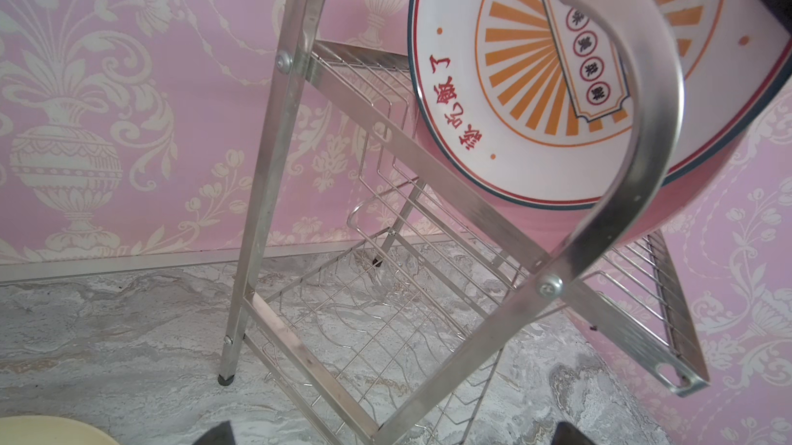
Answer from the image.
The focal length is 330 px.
If the cream plate at (x=517, y=69) were slid sideways to the nearer side edge of the photo, which edge would it reach, right or left? -> right
Suppose the gripper grabbed at its current spot and missed the rack leg at (x=257, y=227); from the camera's view, was the rack leg at (x=257, y=227) to the left or right of the miss? -> left
